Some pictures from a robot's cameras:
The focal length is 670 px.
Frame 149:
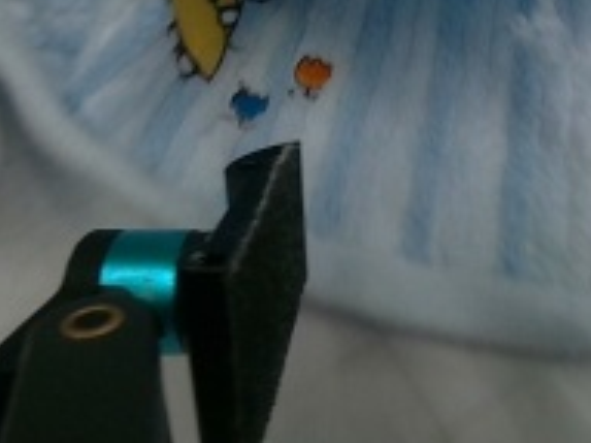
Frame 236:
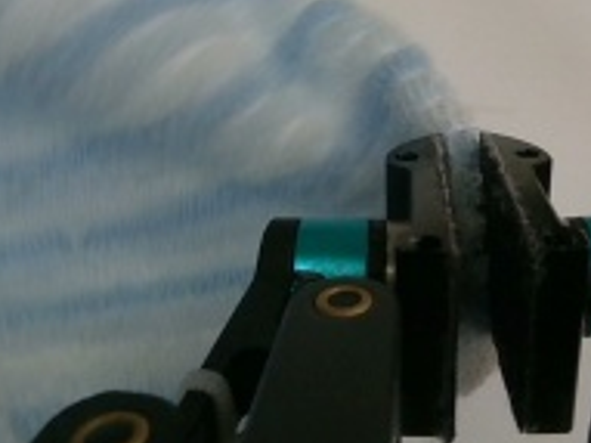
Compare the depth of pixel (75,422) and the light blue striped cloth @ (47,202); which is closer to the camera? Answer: Pixel (75,422).
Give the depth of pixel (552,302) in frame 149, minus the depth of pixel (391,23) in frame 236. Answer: -47 mm.
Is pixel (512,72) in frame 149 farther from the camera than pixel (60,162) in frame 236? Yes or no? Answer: Yes.
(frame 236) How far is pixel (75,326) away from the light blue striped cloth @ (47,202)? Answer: Approximately 21 mm.
